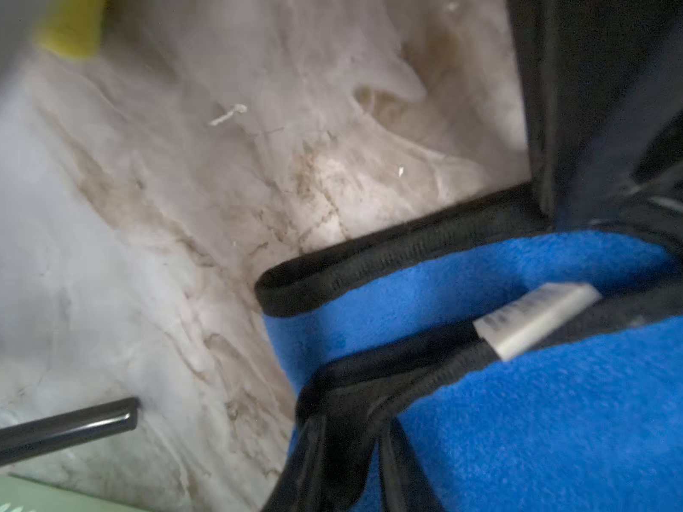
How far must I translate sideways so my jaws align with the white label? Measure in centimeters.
4.5 to the right
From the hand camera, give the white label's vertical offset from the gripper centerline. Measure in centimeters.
3.7 up
